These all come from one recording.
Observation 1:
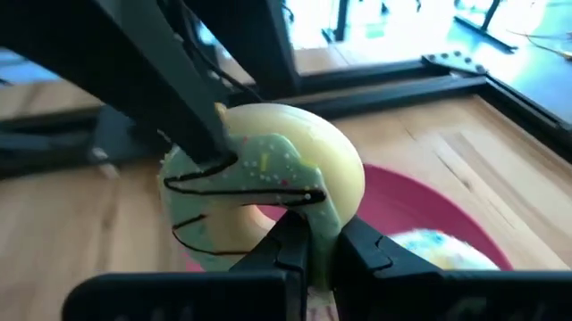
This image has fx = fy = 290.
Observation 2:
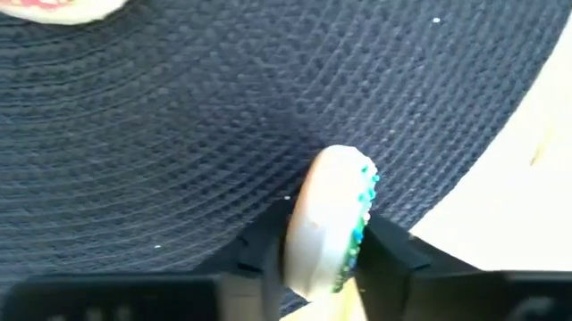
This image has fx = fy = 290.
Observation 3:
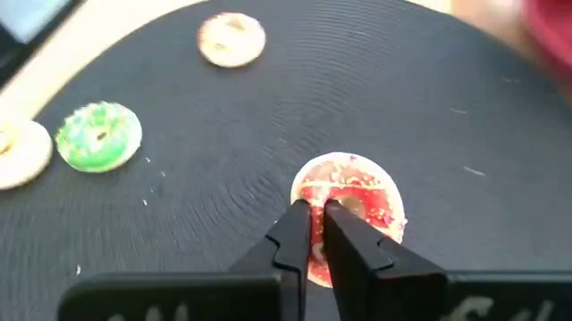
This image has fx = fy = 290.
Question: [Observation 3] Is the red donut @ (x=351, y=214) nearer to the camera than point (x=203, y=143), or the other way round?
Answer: the red donut @ (x=351, y=214)

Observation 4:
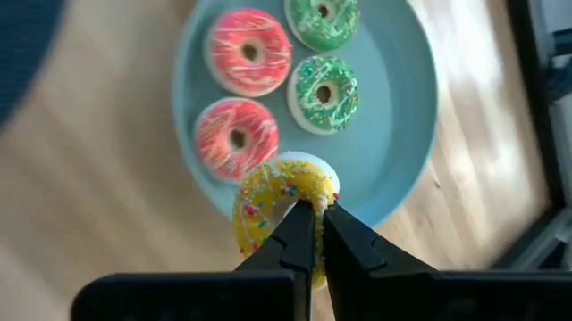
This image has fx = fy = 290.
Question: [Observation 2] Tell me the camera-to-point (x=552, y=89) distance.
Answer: 11.6 centimetres

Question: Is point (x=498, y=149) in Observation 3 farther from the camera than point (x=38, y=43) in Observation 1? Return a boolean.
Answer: true

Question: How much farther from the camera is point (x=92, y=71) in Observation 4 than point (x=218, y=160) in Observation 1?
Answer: 6.3 centimetres

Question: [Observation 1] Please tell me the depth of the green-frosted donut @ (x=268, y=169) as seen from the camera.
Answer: 8.4 centimetres

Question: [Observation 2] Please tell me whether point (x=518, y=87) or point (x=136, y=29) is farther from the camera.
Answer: point (x=518, y=87)

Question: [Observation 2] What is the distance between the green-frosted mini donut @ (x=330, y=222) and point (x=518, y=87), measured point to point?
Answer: 9.4 centimetres

